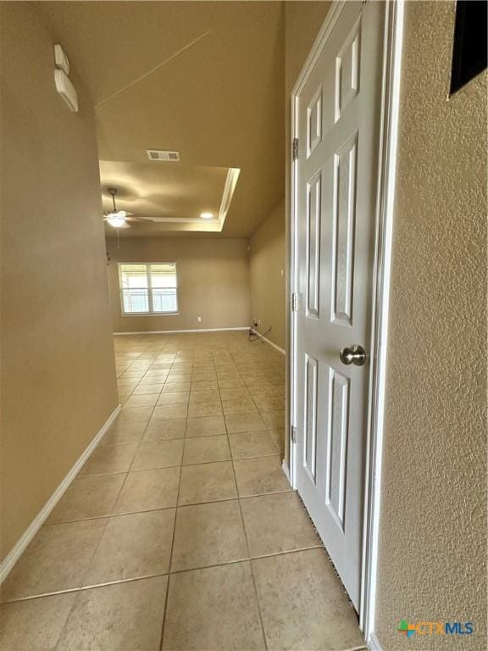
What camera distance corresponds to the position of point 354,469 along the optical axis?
879 mm

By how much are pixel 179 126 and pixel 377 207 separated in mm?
2537

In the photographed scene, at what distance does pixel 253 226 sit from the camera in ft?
20.1

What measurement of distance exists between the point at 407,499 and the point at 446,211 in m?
0.69

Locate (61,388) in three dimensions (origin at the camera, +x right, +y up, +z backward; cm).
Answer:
(-109, -38, -154)

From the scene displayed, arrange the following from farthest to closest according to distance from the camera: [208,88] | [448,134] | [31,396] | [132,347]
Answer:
[132,347] > [208,88] > [31,396] > [448,134]

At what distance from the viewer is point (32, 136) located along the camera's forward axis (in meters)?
1.35

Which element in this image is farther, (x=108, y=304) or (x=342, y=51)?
(x=108, y=304)

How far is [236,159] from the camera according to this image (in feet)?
10.1

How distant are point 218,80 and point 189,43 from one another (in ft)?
1.03

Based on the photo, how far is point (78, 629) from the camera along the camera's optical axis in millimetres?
889

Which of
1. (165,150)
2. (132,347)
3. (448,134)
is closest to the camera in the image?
(448,134)

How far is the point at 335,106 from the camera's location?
92cm

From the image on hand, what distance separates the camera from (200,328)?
754cm

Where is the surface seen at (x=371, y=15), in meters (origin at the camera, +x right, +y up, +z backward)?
(0.35, 0.85, -0.71)

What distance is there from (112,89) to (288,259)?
203 centimetres

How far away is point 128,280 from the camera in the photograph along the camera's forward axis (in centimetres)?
711

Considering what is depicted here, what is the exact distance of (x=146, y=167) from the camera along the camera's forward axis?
11.8 feet

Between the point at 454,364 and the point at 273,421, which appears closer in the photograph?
the point at 454,364

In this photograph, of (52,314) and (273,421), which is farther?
(273,421)

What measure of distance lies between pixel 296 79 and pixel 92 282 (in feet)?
6.03

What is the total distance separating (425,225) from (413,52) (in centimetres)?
40

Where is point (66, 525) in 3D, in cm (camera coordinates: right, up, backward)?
(-89, -100, -129)
